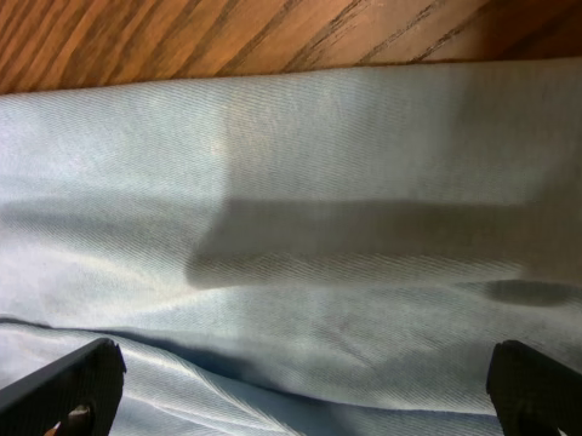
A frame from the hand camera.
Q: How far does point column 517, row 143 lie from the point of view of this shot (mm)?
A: Approx. 88 mm.
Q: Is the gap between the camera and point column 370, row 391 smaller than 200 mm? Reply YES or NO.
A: YES.
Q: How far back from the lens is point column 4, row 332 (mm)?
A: Approx. 216 mm.
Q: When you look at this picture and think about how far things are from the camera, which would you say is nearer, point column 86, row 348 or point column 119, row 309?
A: Point column 86, row 348.
